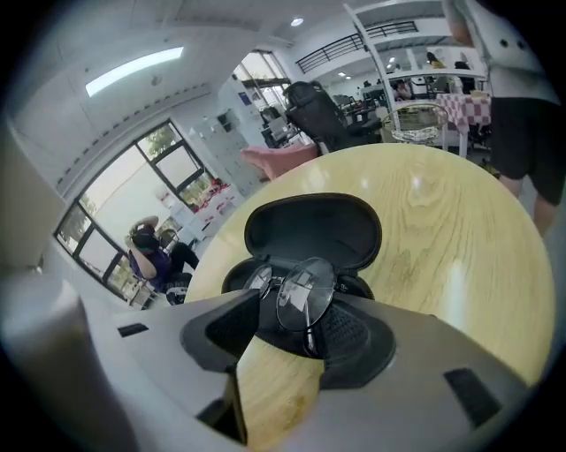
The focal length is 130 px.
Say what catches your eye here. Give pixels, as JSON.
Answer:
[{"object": "thin-framed round glasses", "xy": [305, 294]}]

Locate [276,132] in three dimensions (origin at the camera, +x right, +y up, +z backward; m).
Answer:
(-0.175, 2.439, -3.131)

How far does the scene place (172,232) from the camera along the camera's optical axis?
7.360 ft

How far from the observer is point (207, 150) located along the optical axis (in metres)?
2.23

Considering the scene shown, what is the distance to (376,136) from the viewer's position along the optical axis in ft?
2.89

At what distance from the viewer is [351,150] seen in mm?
308

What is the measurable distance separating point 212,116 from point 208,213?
1999mm

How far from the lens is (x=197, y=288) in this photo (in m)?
0.22

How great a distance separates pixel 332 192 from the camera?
23.0cm

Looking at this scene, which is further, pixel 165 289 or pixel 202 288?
pixel 165 289

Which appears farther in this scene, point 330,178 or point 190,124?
point 190,124

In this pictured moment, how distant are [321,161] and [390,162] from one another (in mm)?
185

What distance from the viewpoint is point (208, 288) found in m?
0.21

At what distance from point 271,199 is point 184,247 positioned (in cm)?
153.0

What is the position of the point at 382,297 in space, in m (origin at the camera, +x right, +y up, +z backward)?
(0.084, -0.062, -0.090)

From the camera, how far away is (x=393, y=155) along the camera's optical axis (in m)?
0.21

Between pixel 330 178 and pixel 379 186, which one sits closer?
pixel 379 186

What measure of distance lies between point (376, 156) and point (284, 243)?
10.68 inches
